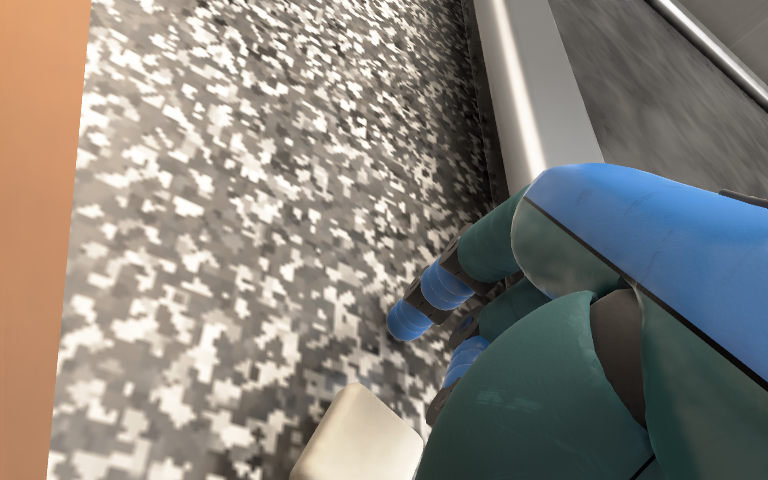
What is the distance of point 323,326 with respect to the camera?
0.638 feet

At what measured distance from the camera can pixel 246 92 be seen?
0.236 m

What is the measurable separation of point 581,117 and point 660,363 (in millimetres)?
238

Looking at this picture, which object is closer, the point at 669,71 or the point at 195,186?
the point at 195,186

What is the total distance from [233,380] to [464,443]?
9.4cm

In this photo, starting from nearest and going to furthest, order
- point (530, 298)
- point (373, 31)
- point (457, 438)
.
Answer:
point (457, 438), point (530, 298), point (373, 31)

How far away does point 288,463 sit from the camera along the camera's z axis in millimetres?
161

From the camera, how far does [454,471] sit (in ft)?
0.286

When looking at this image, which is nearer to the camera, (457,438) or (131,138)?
(457,438)

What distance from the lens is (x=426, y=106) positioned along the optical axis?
1.053 feet

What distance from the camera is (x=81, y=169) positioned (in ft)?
0.564

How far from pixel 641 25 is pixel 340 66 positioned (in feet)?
1.576

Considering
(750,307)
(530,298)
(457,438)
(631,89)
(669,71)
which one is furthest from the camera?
(669,71)

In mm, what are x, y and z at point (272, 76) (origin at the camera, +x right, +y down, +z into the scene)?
(-46, -68, 252)

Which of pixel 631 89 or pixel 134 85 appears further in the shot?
pixel 631 89

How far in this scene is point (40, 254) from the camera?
0.025 metres

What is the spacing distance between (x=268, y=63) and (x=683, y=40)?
68.9cm

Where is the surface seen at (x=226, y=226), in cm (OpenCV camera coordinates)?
(-5.0, -0.4, 19.3)

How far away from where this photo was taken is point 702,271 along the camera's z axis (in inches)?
2.83

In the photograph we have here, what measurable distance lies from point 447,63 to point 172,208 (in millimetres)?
233

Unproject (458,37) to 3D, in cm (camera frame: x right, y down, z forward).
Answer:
(4.9, -13.4, 40.3)

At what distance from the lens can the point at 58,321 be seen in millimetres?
24

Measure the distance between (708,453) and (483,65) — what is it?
32.3 centimetres
